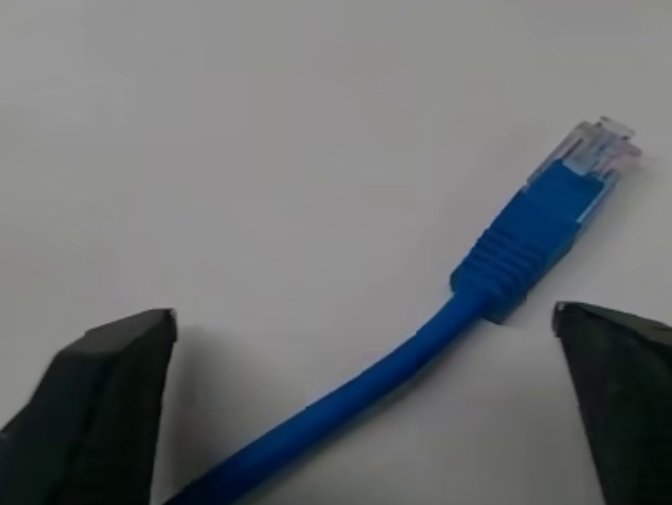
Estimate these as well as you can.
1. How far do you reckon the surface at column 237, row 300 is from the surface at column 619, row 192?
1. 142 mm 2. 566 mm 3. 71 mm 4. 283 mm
3. 71 mm
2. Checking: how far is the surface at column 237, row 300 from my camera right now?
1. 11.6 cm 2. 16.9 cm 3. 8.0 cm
1. 11.6 cm
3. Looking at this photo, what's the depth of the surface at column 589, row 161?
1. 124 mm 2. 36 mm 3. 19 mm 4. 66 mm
1. 124 mm
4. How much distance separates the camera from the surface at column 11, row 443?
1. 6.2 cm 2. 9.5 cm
1. 6.2 cm
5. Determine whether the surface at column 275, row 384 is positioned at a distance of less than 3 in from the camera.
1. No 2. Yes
1. No
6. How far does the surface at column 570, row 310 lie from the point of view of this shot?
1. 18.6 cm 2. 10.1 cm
2. 10.1 cm
